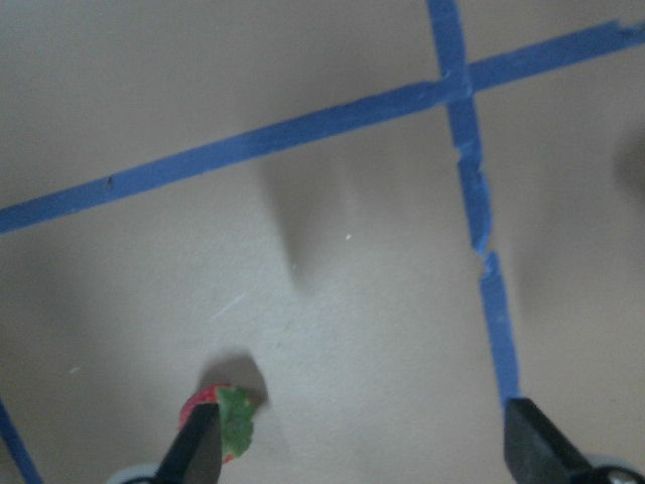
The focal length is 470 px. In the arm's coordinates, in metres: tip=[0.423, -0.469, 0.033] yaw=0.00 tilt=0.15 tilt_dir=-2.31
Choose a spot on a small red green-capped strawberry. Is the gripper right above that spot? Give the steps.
Small red green-capped strawberry: at (236, 407)
Going straight down, the gripper lands at: (362, 358)
Gap right in the picture ≈ -0.052 m
Gap up in the picture ≈ -0.016 m
Picture right, in the arm's axes = (cos(yaw), sin(yaw)) = (cos(0.00), sin(0.00)) = (1.000, 0.000)
Picture up, in the arm's axes = (-sin(yaw), cos(yaw)) = (0.000, 1.000)
Move = gap right × picture right + gap up × picture up = -0.052 × (1.000, 0.000) + (-0.016) × (0.000, 1.000) = (-0.052, -0.016) m
New position = tip + move = (0.423, -0.469) + (-0.052, -0.016) = (0.371, -0.485) m
Distance to move = √((-0.052)² + (-0.016)²) = 0.054 m
Lined up (within 0.02 m)? 0.054 ≥ 0.02, so no
